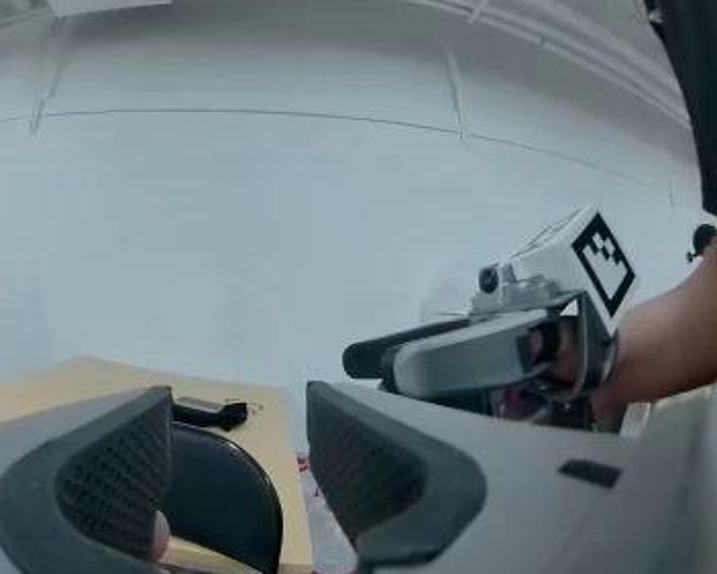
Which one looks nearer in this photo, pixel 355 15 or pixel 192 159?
pixel 192 159

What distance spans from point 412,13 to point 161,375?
2.885 meters

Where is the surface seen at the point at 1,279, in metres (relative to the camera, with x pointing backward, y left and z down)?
(-0.997, 2.003, 0.040)

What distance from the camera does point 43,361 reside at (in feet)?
3.578

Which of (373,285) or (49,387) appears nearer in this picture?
(49,387)

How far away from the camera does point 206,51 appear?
1.428 m

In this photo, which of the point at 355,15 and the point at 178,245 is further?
the point at 355,15

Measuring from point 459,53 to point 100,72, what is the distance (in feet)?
8.232

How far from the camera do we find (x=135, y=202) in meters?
1.282

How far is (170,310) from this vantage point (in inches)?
52.32

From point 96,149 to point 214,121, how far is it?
2.434 feet

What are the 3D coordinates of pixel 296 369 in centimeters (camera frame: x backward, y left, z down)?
(-150.6, 28.8, 41.1)

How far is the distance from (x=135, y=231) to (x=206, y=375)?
848 millimetres

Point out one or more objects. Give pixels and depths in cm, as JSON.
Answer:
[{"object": "folding chair", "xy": [216, 518], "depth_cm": 40.1}]

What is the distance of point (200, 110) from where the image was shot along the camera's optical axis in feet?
4.610

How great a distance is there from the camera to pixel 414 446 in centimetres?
7.9

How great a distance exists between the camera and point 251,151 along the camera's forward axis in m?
1.482

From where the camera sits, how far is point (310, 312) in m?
1.537
